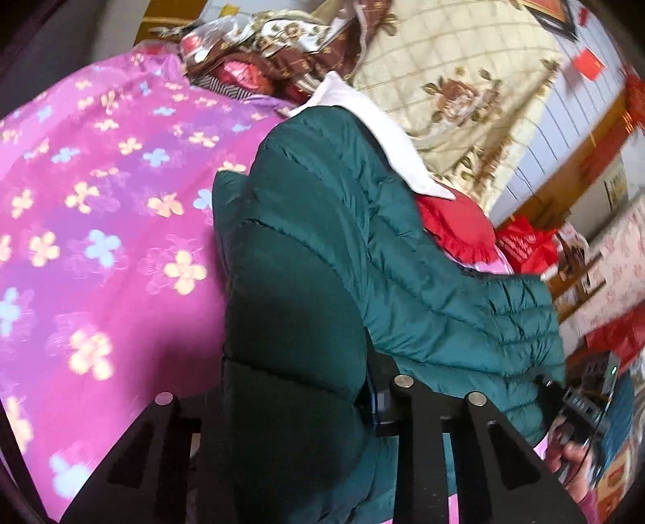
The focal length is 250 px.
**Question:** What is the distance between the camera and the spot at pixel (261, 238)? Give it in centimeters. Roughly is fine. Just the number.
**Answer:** 10

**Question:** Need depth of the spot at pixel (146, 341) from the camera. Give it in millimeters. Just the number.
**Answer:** 139

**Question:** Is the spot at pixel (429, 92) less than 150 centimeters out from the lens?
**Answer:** Yes.

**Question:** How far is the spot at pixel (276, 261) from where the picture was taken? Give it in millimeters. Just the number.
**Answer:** 99

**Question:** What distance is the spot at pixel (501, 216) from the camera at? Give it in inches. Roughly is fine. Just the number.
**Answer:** 42

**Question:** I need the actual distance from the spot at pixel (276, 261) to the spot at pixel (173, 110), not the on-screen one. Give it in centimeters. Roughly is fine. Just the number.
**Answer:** 42

